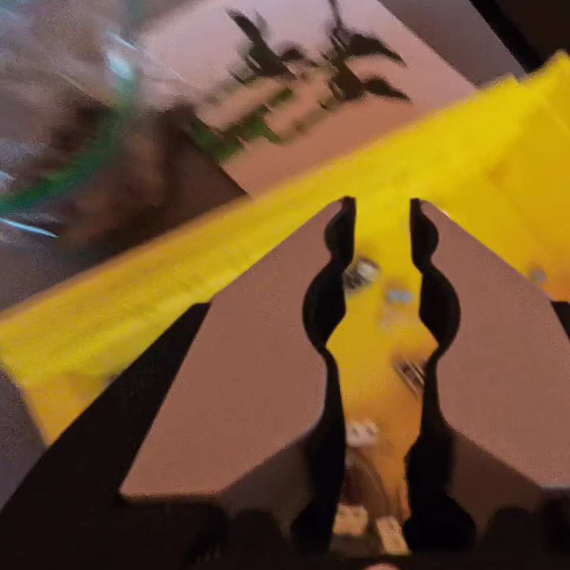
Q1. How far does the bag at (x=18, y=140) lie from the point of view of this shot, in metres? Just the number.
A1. 0.20

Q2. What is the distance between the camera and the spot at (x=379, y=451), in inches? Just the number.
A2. 11

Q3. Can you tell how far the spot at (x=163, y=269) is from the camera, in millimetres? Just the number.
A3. 215

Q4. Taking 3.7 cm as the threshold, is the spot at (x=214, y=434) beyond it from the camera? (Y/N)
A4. Y

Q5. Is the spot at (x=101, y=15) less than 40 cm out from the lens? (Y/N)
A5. Y

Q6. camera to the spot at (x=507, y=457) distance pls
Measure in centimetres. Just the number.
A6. 6

